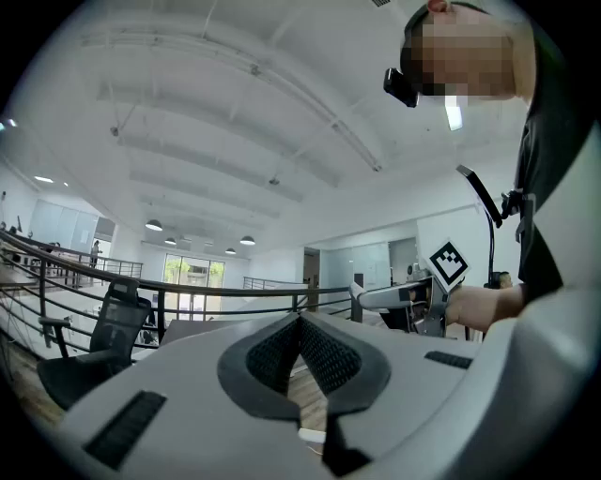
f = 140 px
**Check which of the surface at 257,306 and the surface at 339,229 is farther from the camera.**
the surface at 339,229

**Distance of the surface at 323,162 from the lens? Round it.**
roughly 10 ft

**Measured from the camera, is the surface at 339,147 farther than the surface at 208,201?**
no

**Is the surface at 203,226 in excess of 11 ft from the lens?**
yes

